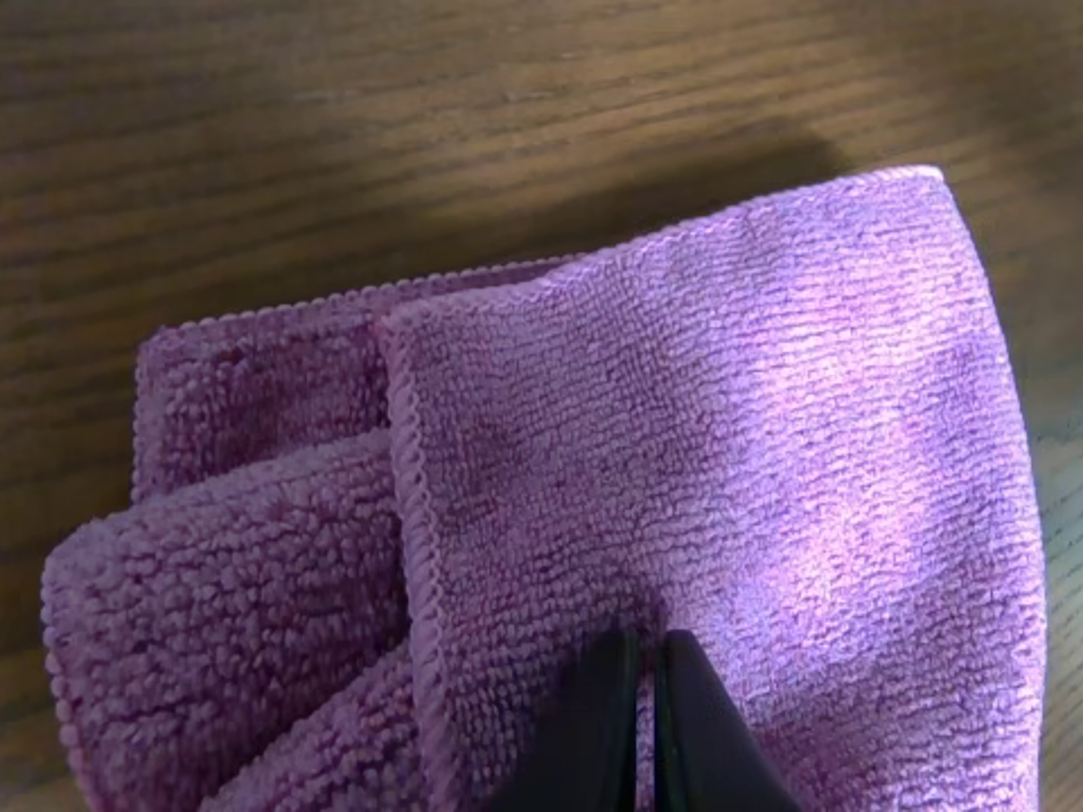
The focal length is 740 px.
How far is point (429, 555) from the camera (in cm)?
9.5
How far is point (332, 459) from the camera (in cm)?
10.5
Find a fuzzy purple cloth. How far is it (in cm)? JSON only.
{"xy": [671, 431], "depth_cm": 10.7}
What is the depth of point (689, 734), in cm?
6.6
